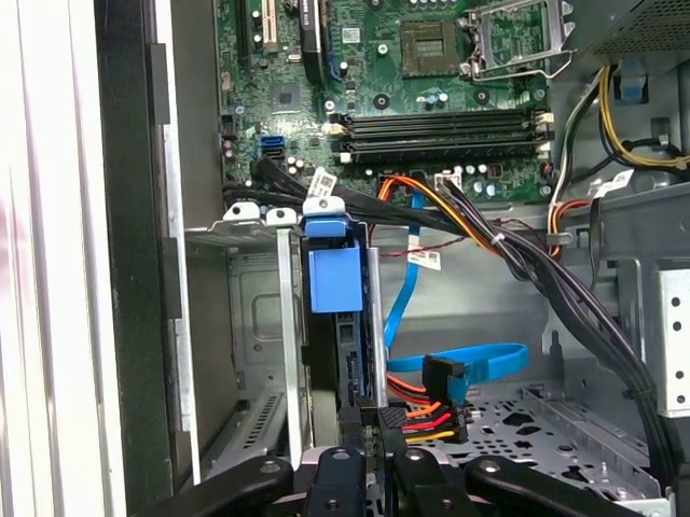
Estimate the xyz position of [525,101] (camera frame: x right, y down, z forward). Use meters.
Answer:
(0.137, -0.121, 0.318)

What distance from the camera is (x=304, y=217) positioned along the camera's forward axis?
17.6 cm

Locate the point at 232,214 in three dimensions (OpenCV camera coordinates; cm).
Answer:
(-4.5, -2.0, 17.6)

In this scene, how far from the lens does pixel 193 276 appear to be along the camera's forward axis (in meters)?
0.24

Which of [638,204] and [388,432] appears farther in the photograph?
[638,204]

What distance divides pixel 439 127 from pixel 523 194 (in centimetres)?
8.1

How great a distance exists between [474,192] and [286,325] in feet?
0.65

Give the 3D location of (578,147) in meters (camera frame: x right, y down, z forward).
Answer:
(0.181, -0.089, 0.325)

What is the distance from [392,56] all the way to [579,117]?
0.473 feet

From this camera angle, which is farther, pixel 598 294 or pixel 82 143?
pixel 82 143

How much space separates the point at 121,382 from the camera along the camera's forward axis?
0.16 m

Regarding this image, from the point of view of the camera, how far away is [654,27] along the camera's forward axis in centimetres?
25.8

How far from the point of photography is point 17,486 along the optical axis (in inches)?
13.17

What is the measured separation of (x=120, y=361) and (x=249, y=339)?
17.1 cm

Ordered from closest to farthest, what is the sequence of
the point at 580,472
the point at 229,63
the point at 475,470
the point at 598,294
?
the point at 475,470
the point at 580,472
the point at 598,294
the point at 229,63

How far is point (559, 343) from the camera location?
278 mm

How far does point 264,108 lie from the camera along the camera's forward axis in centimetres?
31.7

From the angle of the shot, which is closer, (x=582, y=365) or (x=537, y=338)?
(x=582, y=365)

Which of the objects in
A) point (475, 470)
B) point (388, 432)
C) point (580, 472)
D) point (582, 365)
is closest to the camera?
point (475, 470)

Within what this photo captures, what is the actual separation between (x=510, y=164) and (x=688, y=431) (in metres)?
0.20

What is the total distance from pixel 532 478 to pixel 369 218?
0.588 feet

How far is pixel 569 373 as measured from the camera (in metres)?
0.31

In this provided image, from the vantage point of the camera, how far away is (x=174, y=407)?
0.17 meters
